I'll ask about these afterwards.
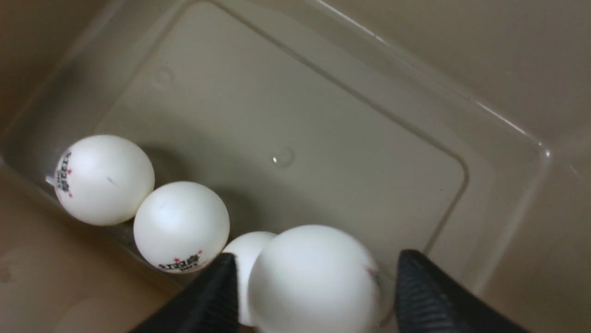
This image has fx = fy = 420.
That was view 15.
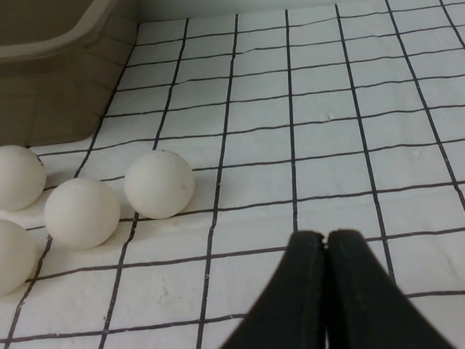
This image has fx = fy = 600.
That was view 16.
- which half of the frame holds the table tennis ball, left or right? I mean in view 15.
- Left
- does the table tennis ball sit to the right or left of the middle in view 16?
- Left
